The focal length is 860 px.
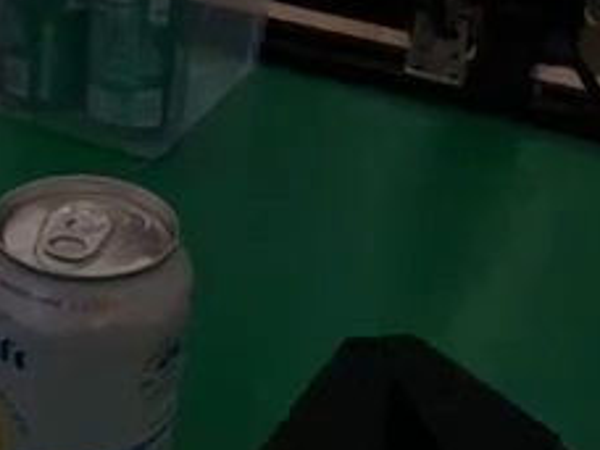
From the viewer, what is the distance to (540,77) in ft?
2.469

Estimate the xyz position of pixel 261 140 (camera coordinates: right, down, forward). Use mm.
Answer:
(-27, -59, 598)

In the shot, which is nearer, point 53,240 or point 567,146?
point 53,240

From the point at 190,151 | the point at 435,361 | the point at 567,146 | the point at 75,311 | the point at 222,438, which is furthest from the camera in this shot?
the point at 567,146

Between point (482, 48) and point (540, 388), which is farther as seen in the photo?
point (482, 48)

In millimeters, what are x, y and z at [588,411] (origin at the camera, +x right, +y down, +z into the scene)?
(137, 89, 406)

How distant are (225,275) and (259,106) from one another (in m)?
0.226

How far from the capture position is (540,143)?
2.235ft

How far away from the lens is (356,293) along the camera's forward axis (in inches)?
18.05

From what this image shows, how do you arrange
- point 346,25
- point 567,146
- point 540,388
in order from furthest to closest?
1. point 346,25
2. point 567,146
3. point 540,388

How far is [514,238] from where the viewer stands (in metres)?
0.540

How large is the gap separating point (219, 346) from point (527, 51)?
0.414 m

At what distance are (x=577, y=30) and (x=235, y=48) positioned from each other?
286 mm

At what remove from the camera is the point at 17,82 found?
540 millimetres

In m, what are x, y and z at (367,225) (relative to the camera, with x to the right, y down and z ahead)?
(0.041, 0.000, 0.522)

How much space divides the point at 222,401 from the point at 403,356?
0.935ft

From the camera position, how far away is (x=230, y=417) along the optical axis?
0.365 m

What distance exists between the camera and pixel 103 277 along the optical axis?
22.8 centimetres

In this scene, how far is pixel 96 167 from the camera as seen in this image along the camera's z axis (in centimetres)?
52.5

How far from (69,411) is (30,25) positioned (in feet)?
1.116

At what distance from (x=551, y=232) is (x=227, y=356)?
0.852ft

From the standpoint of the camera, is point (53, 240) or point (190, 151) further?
point (190, 151)

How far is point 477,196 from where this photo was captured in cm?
58.3
